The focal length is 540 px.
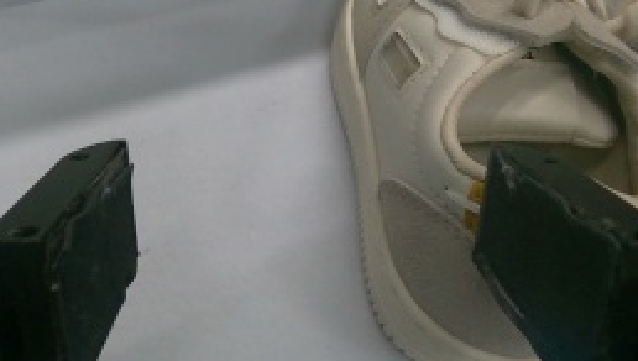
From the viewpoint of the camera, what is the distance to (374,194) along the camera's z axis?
5.84 inches

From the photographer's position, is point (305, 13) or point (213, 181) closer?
point (213, 181)

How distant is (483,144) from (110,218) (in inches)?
3.74

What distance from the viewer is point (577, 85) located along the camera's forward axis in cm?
14.5

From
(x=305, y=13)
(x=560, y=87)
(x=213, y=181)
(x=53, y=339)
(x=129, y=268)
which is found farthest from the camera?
(x=305, y=13)

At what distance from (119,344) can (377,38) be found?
0.382 feet

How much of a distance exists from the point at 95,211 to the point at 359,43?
12.4cm

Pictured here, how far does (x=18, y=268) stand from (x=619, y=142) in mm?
140

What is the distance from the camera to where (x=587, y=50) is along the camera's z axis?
5.37 inches

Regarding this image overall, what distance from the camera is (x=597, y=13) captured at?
0.14 m

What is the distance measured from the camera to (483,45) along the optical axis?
0.444 feet

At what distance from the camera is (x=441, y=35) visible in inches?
5.65

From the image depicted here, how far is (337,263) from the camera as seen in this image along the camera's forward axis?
161 mm

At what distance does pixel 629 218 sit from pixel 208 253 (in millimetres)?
106

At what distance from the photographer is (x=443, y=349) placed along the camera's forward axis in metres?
0.13

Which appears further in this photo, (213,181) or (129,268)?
(213,181)

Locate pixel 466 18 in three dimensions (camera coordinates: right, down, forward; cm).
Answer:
(3.8, -4.2, 14.3)

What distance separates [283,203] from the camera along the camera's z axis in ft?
0.55

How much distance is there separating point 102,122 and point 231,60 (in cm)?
5.2

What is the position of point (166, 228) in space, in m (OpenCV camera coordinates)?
(-0.044, 0.014, 0.152)

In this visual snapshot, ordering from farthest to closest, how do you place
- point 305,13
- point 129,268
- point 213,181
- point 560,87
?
point 305,13 → point 213,181 → point 560,87 → point 129,268

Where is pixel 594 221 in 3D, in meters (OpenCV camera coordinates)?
(0.039, 0.006, 0.079)

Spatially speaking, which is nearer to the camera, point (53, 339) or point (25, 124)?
point (53, 339)
